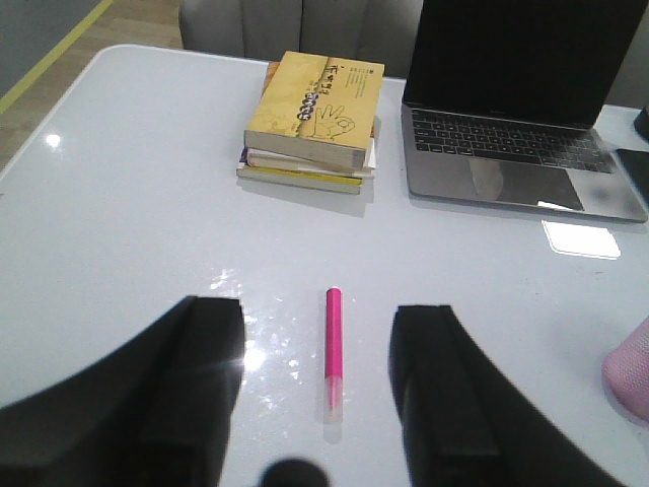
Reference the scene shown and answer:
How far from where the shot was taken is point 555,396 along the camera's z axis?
44.8cm

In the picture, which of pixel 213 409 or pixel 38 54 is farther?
pixel 38 54

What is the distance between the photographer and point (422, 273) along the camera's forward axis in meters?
0.53

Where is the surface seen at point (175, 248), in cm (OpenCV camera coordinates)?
(-15.5, 2.8, 51.8)

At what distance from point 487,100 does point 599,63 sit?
15.9 centimetres

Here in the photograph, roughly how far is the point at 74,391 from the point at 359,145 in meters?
0.51

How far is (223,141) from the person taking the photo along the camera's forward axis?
0.66m

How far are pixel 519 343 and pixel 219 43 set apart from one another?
79.2 cm

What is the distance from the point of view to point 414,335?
10.1 centimetres

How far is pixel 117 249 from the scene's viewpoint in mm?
508

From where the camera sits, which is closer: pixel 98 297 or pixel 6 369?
pixel 6 369

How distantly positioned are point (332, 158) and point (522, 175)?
0.27 metres

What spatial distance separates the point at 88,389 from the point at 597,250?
0.62 metres

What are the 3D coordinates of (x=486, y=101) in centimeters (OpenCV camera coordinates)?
(24.3, -17.9, 75.5)

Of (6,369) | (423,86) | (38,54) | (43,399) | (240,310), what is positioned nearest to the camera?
(43,399)

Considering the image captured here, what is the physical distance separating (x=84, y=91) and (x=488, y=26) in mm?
567

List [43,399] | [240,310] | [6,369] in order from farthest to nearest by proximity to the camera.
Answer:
[6,369]
[240,310]
[43,399]

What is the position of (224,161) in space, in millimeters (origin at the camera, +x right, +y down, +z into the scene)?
(-127, -74, 627)

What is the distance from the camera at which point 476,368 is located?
0.09m

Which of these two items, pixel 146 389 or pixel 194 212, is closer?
pixel 146 389

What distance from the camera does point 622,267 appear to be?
0.57 metres

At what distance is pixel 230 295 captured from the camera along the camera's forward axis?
48.3 cm

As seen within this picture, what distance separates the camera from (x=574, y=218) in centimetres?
62.4
